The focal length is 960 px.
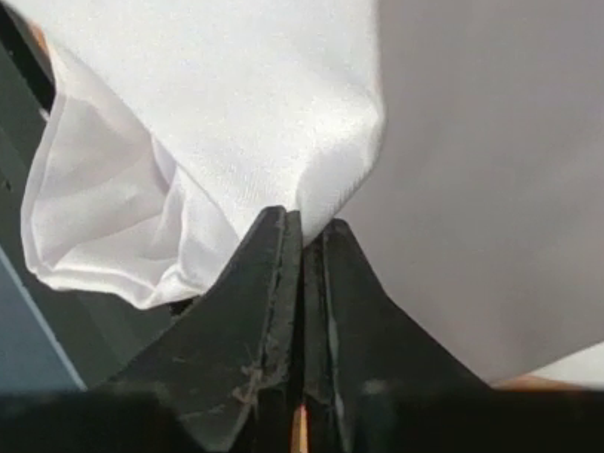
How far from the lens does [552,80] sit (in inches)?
5.80

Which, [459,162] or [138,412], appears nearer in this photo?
[138,412]

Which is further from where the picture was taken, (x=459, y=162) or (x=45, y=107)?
(x=45, y=107)

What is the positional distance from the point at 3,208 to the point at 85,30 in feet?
1.019

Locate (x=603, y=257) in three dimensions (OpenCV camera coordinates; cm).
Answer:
(4.7, 0.5, 14.9)

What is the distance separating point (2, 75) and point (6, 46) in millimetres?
16

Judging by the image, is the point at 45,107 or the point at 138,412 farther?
the point at 45,107

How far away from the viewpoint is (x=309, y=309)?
110 mm

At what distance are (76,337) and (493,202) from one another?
0.343 metres

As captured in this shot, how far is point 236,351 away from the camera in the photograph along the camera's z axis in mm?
93

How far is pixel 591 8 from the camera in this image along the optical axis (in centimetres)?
14.5

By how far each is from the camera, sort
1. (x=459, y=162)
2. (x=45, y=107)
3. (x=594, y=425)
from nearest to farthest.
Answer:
1. (x=594, y=425)
2. (x=459, y=162)
3. (x=45, y=107)

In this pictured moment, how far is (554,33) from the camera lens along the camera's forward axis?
14.6cm

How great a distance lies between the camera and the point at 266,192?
0.529 ft

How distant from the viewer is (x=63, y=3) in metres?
0.166

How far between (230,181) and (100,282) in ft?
0.390

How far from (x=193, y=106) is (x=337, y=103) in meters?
0.033

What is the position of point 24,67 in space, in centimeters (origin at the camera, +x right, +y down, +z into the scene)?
(-11.5, -6.6, 39.3)

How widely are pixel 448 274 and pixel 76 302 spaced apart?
32.1cm

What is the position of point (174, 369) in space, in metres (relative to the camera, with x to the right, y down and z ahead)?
(-0.012, 0.013, 0.089)

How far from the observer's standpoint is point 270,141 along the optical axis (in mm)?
155

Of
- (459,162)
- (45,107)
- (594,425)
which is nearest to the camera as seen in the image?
(594,425)

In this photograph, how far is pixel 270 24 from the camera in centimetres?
14.3
